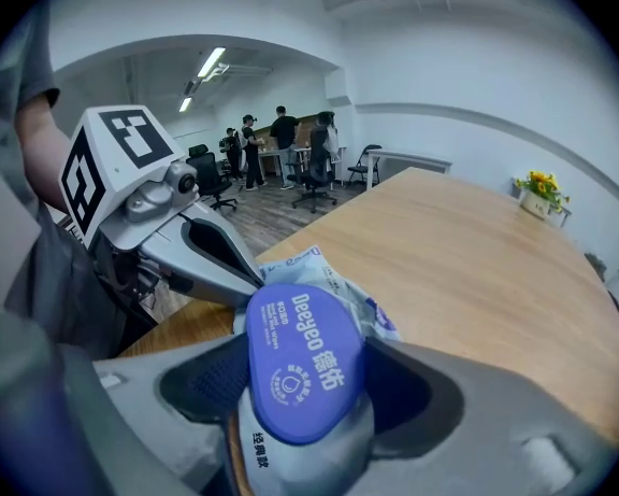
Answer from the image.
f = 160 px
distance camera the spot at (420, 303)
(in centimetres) approx. 13.1 cm
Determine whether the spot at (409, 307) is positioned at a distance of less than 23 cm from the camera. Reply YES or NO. YES
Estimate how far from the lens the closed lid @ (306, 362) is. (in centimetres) approx. 7.8 cm
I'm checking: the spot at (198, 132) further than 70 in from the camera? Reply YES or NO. YES
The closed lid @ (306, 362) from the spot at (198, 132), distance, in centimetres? approx. 686.2 cm
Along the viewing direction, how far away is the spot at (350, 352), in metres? approx. 0.080 m
